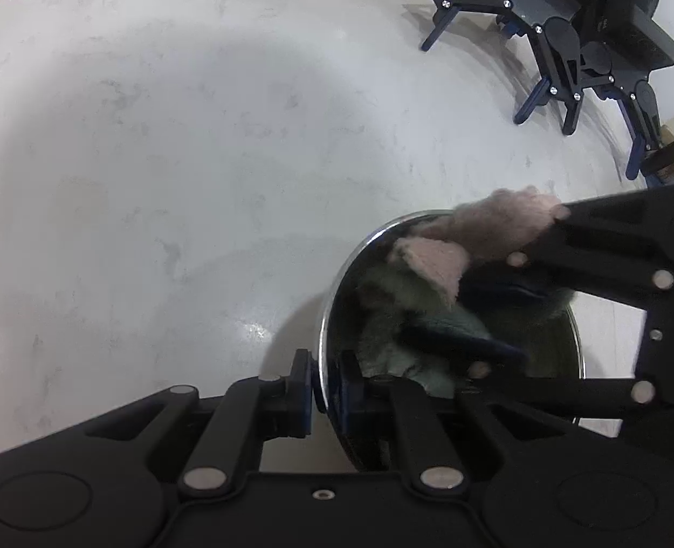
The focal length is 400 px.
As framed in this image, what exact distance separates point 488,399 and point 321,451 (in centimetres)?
11.0

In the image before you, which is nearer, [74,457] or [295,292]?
[74,457]

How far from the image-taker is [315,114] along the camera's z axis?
0.245m

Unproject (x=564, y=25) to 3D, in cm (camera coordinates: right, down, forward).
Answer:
(22.4, -23.9, 28.8)

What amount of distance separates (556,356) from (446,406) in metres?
0.105

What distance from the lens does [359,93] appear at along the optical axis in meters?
0.267

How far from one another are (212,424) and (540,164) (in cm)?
34.9

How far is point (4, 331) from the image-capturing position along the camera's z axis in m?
0.139

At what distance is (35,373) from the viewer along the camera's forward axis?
14.0 cm

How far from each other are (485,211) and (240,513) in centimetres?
13.7

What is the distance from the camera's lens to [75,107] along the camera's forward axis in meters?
0.187

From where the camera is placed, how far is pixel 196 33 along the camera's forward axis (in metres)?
0.236

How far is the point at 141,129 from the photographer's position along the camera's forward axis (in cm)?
19.9

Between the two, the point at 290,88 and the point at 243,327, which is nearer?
the point at 243,327

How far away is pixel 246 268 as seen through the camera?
0.641 ft

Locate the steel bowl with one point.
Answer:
(342, 273)

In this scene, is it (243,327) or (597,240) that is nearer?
(597,240)

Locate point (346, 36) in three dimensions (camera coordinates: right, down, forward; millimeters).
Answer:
(9, -193, 288)
